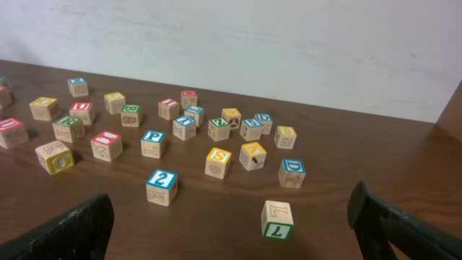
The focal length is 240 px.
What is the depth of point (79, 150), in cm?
35.7
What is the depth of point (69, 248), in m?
0.068
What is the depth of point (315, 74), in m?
0.582
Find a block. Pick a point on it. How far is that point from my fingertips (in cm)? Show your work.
Where the fingertips would meet: at (228, 215), depth ~ 9.5 cm
Block: at (162, 181), depth ~ 28.3 cm
Ahead = object depth - fingertip depth = 28.3 - 9.5 = 18.8 cm
Right of the fingertips ~ -8.0 cm
Down from the fingertips ~ 2.9 cm
Distance = sqrt(ahead**2 + right**2 + down**2) = sqrt(18.8**2 + (-8.0)**2 + 2.9**2) = 20.6 cm
